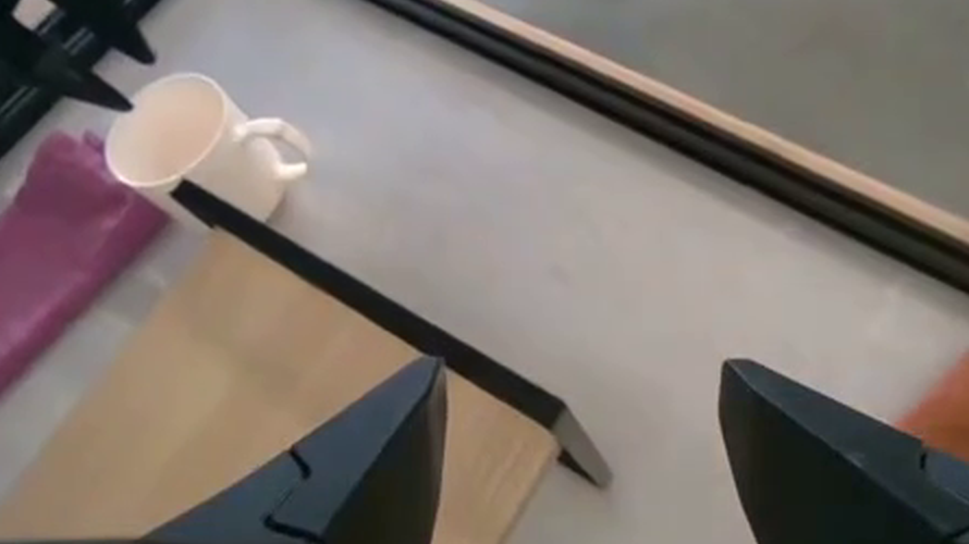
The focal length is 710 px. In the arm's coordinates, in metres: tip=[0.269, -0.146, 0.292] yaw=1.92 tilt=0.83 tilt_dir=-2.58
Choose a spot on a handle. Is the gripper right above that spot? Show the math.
Handle: at (268, 127)
Where the gripper would land: (685, 541)
Gap right in the picture ≈ -0.251 m
Gap up in the picture ≈ 0.260 m
Picture right, in the arm's axes = (cos(yaw), sin(yaw)) = (cos(1.92), sin(1.92)) = (-0.342, 0.940)
Picture up, in the arm's axes = (-sin(yaw), cos(yaw)) = (-0.940, -0.342)
Move = gap right × picture right + gap up × picture up = -0.251 × (-0.342, 0.940) + 0.260 × (-0.940, -0.342) = (-0.159, -0.325) m
Goal = tip + move = (0.269, -0.146) + (-0.159, -0.325) = (0.110, -0.471) m
Distance to move = √((-0.159)² + (-0.325)²) = 0.362 m
Lined up (within 0.02 m)? 0.362 ≥ 0.02, so no
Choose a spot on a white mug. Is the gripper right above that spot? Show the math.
White mug: at (186, 138)
Where the gripper would land: (685, 541)
Gap right in the picture ≈ -0.287 m
Gap up in the picture ≈ 0.237 m
Picture right, in the arm's axes = (cos(yaw), sin(yaw)) = (cos(1.92), sin(1.92)) = (-0.342, 0.940)
Picture up, in the arm's axes = (-sin(yaw), cos(yaw)) = (-0.940, -0.342)
Move = gap right × picture right + gap up × picture up = -0.287 × (-0.342, 0.940) + 0.237 × (-0.940, -0.342) = (-0.125, -0.351) m
Goal = tip + move = (0.269, -0.146) + (-0.125, -0.351) = (0.144, -0.497) m
Distance to move = √((-0.125)² + (-0.351)²) = 0.373 m
Lined up (within 0.02 m)? 0.373 ≥ 0.02, so no
